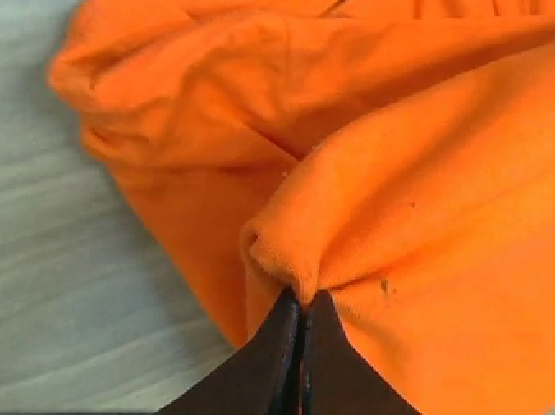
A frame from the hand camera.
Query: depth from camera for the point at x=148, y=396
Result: approx. 8.9 inches
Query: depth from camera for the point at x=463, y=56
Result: approx. 9.1 inches
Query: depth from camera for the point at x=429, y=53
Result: approx. 8.9 inches
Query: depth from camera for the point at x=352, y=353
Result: approx. 4.0 inches
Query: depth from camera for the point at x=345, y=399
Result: approx. 3.3 inches
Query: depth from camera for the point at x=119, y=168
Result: approx. 7.9 inches
